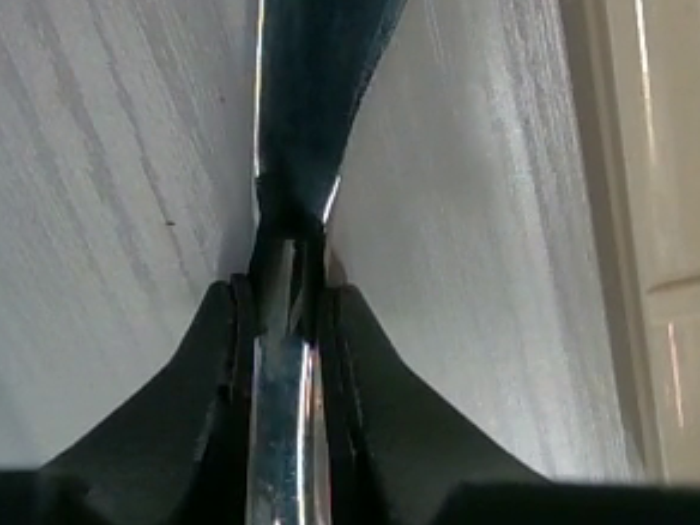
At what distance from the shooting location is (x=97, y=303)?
0.15 meters

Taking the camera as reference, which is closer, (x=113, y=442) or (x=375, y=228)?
(x=113, y=442)

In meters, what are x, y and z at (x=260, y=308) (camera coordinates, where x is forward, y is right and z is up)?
(0.139, -0.013, -0.007)

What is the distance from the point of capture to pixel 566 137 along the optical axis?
133mm

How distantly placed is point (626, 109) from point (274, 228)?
52 mm

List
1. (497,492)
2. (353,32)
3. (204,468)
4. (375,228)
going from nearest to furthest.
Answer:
(497,492)
(204,468)
(353,32)
(375,228)

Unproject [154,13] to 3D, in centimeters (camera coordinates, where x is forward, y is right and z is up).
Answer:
(12.2, -2.6, 3.3)

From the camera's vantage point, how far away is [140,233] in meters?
0.14

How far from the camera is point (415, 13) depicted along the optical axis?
122 millimetres

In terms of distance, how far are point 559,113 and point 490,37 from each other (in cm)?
1.5

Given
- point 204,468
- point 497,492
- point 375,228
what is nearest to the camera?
point 497,492

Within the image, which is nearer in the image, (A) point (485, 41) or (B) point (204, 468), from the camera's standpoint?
(B) point (204, 468)

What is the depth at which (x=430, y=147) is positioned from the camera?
134 mm

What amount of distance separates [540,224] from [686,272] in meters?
0.02

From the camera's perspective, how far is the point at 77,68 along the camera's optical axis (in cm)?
12.7

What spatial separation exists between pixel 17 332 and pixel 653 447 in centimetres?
11.0

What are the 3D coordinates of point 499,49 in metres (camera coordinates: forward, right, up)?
(0.125, 0.020, 0.029)

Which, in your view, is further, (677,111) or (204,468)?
(677,111)

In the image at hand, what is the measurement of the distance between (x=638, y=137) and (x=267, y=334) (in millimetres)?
60

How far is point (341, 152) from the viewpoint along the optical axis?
13.0 centimetres

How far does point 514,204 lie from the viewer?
139mm

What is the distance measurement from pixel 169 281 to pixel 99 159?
0.077 ft

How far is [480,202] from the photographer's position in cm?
13.9
